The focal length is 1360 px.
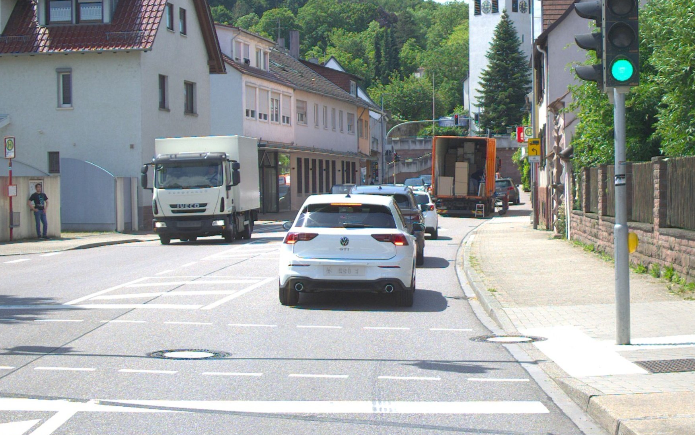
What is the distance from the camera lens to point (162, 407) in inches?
373

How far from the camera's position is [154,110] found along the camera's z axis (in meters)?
51.5

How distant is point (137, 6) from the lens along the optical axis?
52.7 m

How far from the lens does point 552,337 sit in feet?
45.9

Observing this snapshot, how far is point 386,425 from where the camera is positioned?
885 centimetres

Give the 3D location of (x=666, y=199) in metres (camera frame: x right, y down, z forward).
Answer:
(4.89, -0.28, 20.81)

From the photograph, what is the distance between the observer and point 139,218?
50.3 meters

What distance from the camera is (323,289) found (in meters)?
17.0

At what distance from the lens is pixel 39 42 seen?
51840 millimetres

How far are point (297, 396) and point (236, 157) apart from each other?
29.0m

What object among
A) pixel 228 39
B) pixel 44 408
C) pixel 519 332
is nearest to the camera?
pixel 44 408

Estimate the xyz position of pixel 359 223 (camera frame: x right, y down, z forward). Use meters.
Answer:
(0.15, 0.07, 17.05)

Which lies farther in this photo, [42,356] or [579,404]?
[42,356]

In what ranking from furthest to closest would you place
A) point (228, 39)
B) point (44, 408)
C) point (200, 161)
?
point (228, 39) > point (200, 161) > point (44, 408)

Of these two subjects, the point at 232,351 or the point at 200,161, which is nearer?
the point at 232,351

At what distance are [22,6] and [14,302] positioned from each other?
37.4 metres

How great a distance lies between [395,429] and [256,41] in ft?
199

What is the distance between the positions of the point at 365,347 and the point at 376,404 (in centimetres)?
338

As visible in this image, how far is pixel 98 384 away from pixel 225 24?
1938 inches

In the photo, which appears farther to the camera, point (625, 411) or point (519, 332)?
point (519, 332)

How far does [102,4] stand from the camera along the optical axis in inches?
2209

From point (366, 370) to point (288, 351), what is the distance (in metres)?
1.49

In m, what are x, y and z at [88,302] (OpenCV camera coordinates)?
(-3.36, 1.10, 17.74)
